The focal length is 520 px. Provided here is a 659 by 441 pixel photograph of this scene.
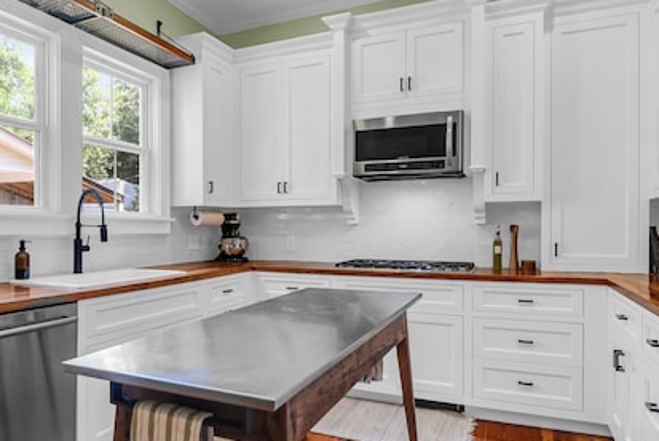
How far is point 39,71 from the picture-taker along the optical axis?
9.14 ft

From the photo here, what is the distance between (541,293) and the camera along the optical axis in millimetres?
3142

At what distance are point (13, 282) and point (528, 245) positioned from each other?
3192mm

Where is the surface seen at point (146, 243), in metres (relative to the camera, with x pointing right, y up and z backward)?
(-1.31, -0.16, -3.56)

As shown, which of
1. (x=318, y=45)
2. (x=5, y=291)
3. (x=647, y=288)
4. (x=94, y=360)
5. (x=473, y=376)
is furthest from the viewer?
(x=318, y=45)

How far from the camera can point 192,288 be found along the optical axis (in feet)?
9.99

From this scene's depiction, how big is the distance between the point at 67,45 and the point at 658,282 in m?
3.51

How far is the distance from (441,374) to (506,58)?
2044mm

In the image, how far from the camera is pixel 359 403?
3.47 m

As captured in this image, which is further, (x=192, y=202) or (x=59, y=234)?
(x=192, y=202)

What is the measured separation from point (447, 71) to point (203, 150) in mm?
1798

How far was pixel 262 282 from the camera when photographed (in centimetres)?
374

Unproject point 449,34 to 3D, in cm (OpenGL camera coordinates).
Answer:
(79, 125, -355)

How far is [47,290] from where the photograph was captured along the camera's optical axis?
2243 millimetres

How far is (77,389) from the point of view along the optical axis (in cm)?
221

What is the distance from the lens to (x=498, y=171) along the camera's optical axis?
346 cm

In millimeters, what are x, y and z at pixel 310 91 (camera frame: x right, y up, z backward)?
(-154, 973, -3909)

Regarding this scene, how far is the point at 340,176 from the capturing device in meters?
3.78

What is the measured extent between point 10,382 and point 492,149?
2.97 meters

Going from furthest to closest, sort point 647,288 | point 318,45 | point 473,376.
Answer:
point 318,45 → point 473,376 → point 647,288

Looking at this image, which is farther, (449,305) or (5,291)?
(449,305)

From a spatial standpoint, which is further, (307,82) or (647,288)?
(307,82)

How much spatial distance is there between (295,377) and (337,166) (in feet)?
9.15
